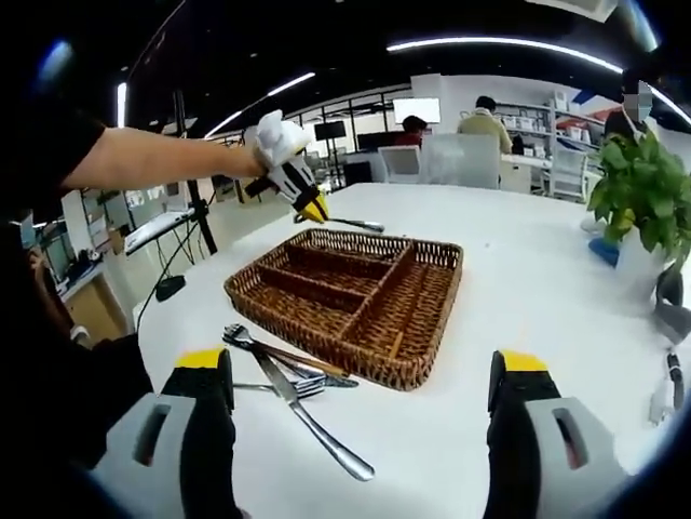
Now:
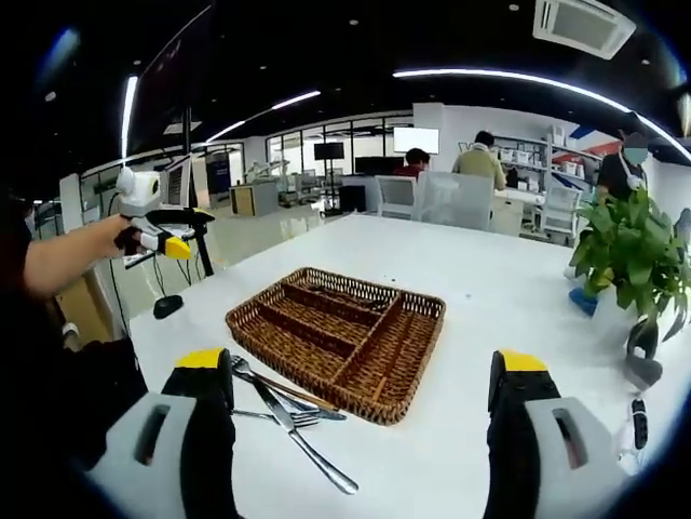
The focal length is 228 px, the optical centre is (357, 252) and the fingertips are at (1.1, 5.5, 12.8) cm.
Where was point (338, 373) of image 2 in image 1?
[346, 328]
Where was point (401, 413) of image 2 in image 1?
[423, 373]
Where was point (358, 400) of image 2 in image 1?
[371, 358]
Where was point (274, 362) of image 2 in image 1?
[275, 326]
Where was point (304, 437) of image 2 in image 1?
[308, 411]
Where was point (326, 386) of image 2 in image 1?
[332, 343]
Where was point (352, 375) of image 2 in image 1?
[363, 333]
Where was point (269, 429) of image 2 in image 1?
[269, 402]
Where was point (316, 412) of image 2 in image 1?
[323, 379]
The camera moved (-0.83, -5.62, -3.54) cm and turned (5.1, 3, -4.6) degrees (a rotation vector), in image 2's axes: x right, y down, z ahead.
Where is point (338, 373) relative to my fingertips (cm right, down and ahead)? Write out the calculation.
In image 1: (346, 328)
Lens distortion: too large to triangulate
Depth by eye ≈ 27.1 cm
Right of the camera ≈ -2.5 cm
Down from the camera ≈ 16.1 cm
Offset = (right, down, depth) − fingertips = (-2.5, 16.1, 27.1) − (1.1, 5.5, 12.8) = (-3.6, 10.6, 14.3) cm
Between the fingers? no
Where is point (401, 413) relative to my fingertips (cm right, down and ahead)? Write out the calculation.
In image 1: (423, 373)
Lens distortion: too large to triangulate
Depth by eye ≈ 23.4 cm
Right of the camera ≈ 5.6 cm
Down from the camera ≈ 20.6 cm
Offset = (right, down, depth) − fingertips = (5.6, 20.6, 23.4) − (1.1, 5.5, 12.8) = (4.5, 15.1, 10.6) cm
Between the fingers? no
